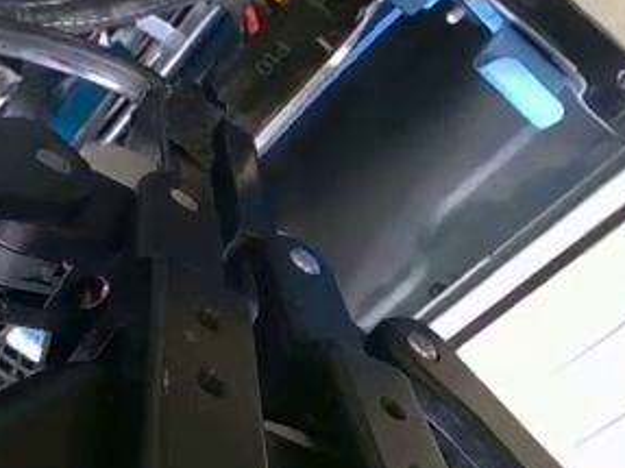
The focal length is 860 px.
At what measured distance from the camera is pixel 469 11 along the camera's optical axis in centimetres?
17.6

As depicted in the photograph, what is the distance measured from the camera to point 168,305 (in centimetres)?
8.9

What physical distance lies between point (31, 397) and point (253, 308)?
44 mm

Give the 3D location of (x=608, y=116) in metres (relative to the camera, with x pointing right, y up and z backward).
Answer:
(0.051, 0.021, -0.160)

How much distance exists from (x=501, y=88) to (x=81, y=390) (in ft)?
0.316

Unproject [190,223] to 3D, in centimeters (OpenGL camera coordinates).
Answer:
(-1.6, 0.1, -11.3)

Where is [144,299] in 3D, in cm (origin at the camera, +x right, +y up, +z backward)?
(-1.8, -0.7, -9.1)

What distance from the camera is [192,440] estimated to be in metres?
0.074

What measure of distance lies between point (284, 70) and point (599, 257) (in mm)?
236

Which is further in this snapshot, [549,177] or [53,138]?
[549,177]

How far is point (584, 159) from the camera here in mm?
163

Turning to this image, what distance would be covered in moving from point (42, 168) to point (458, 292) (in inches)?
3.69

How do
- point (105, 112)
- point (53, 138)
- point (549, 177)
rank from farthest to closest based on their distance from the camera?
point (105, 112) → point (549, 177) → point (53, 138)

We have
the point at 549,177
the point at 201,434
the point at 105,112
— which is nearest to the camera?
the point at 201,434

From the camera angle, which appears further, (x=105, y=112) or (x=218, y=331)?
(x=105, y=112)

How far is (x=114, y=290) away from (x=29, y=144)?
2.2 centimetres

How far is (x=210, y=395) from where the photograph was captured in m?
0.081

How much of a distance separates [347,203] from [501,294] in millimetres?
73

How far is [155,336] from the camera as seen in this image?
8.4cm

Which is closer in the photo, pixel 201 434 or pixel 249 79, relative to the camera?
pixel 201 434

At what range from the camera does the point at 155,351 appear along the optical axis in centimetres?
8.2

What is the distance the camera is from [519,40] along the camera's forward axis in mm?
151

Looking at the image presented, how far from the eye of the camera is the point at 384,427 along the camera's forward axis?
0.090 metres
